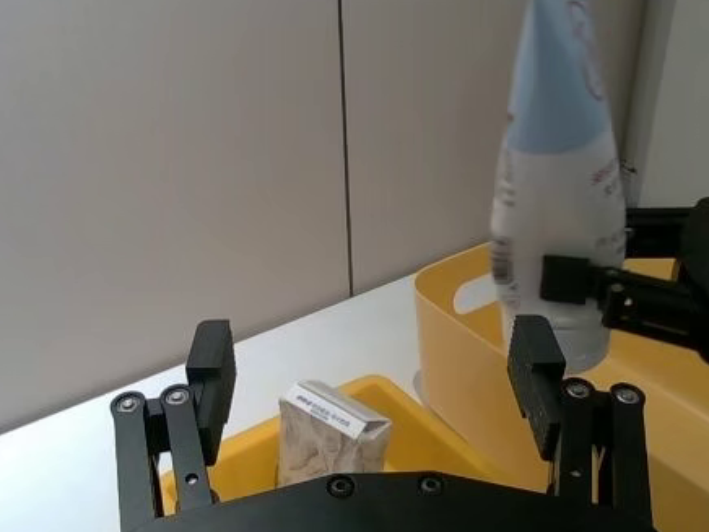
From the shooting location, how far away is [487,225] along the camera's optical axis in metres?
0.816

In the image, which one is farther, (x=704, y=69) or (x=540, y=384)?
(x=704, y=69)

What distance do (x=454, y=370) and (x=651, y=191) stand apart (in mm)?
552

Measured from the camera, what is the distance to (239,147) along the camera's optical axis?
549 mm

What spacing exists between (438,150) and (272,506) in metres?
0.615

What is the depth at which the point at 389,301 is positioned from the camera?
0.711 metres

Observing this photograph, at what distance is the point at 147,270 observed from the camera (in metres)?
0.543

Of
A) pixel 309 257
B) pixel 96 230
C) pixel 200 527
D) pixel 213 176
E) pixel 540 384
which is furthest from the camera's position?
pixel 309 257

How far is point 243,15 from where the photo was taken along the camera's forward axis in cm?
50.1

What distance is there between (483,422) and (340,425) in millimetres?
138

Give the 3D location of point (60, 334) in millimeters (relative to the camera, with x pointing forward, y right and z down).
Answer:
(516, -238, 55)

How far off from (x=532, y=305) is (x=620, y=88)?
0.710 m

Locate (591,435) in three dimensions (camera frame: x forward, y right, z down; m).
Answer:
(0.148, 0.055, 0.039)

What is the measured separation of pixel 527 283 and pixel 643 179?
0.712 m

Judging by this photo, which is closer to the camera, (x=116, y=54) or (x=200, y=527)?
(x=200, y=527)

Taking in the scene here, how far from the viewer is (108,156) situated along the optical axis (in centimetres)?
48.1

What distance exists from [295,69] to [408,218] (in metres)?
0.235

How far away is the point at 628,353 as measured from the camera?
0.550 m

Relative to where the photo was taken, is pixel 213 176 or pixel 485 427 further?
pixel 213 176

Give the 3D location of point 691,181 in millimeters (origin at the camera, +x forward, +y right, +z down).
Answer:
(821, 434, -109)

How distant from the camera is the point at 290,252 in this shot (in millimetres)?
636

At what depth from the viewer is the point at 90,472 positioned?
49.1 cm

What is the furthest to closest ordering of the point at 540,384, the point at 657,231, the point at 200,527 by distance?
1. the point at 657,231
2. the point at 540,384
3. the point at 200,527
